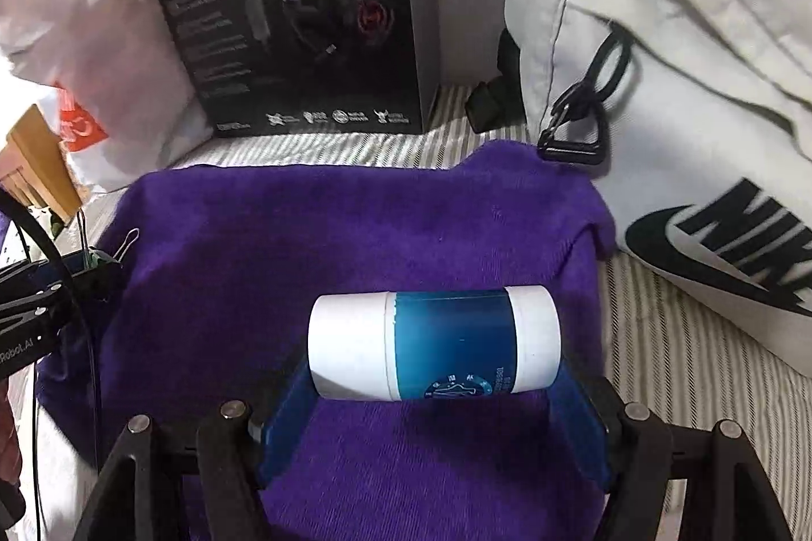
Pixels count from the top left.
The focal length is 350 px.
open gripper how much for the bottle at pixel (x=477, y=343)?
3.2 cm

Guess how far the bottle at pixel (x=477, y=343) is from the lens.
9.6 cm

